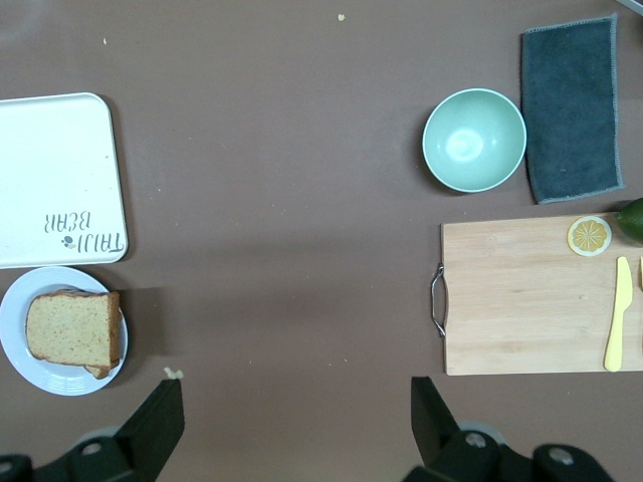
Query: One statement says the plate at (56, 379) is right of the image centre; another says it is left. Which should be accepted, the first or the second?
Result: The second.
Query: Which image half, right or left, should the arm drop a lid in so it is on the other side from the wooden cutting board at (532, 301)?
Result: Left.
